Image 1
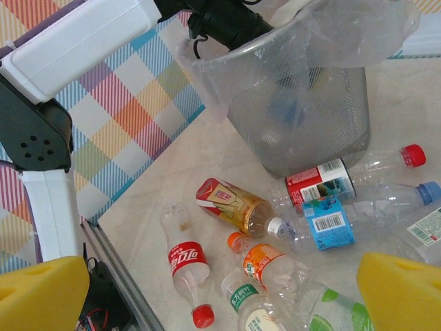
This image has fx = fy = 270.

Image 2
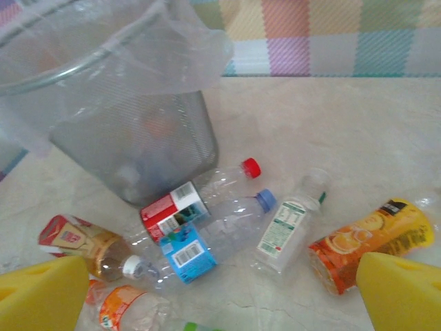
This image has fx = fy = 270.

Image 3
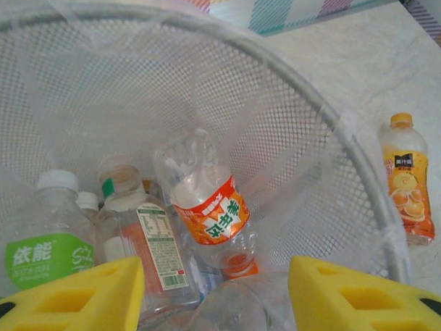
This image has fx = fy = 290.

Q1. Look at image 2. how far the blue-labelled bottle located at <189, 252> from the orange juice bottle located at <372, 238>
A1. 20.8 centimetres

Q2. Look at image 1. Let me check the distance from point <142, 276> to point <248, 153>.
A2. 34.3 centimetres

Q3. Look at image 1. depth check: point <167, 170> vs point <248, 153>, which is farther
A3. point <167, 170>

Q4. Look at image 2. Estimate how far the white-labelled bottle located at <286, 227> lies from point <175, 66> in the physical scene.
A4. 22.6 centimetres

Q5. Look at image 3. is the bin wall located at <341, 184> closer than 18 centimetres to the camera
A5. yes

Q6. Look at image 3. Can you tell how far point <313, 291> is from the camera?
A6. 7.3 centimetres

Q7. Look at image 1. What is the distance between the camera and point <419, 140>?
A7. 42.9 centimetres

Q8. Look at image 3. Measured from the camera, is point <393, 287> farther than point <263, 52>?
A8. no

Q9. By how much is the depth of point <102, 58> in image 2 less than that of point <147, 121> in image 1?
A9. 58.2 centimetres

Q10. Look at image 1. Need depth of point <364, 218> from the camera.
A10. 34.6 centimetres

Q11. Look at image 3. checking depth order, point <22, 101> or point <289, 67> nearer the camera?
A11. point <289, 67>

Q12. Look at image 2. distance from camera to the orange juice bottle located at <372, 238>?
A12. 28.9 centimetres

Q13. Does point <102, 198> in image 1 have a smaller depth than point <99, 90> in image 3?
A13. no

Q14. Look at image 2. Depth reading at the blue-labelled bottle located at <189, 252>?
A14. 33.3 centimetres

